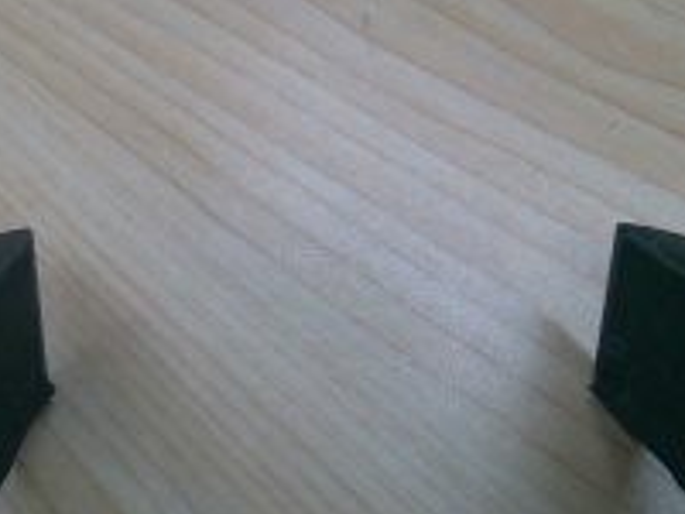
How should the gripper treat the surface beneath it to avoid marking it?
Keep the fingertips from pressing or dragging hard across it.
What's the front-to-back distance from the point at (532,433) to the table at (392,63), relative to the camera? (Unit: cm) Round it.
3 cm
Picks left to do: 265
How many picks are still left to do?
There are 265 picks left to do.
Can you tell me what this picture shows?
Two dark gripper fingers, one at each side, are held apart over a bare, light wood-grain surface.
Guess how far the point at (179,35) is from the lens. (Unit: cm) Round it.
13 cm
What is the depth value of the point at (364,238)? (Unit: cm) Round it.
12 cm
